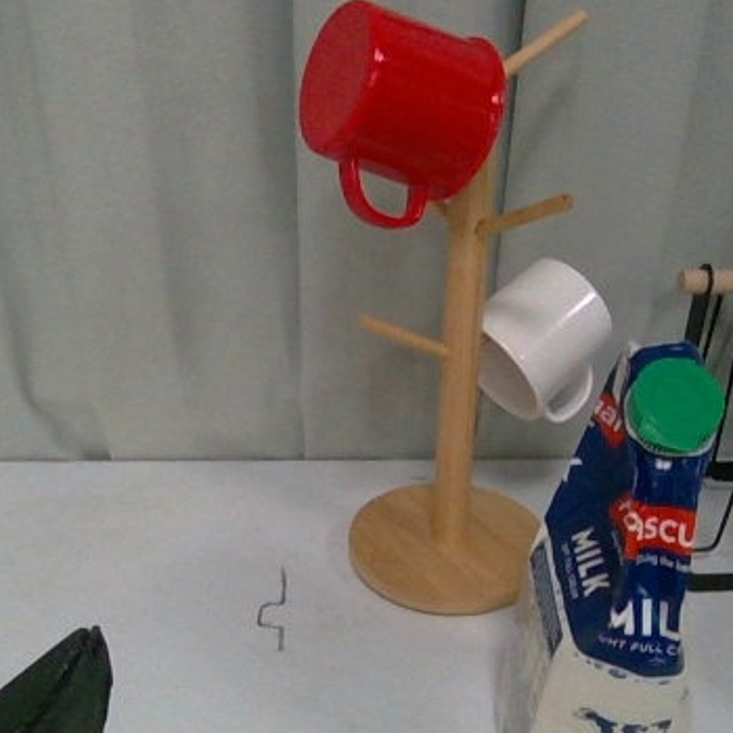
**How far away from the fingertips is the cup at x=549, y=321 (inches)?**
14.7 inches

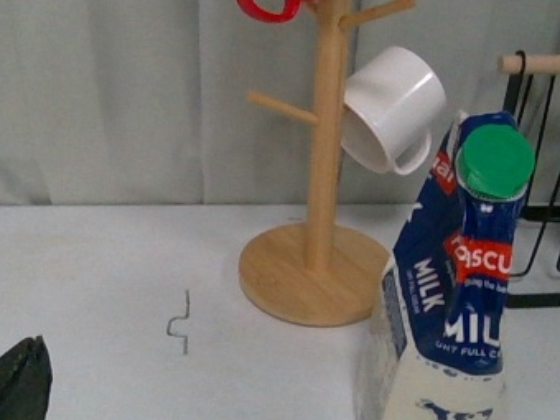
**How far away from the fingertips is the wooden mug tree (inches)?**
16.3 inches

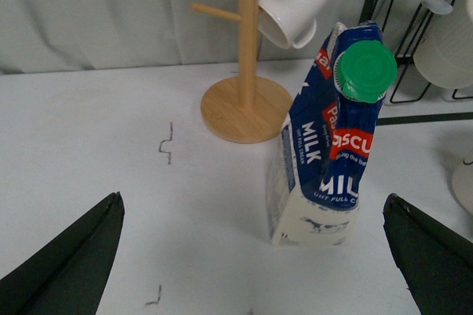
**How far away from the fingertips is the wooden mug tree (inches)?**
12.5 inches

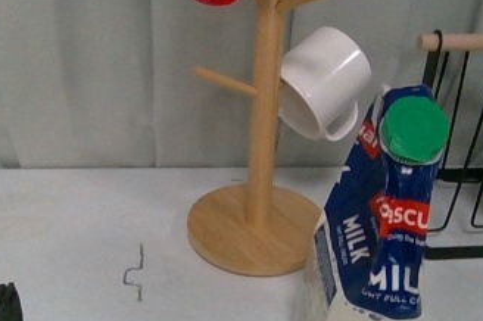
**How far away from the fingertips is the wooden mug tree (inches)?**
16.3 inches

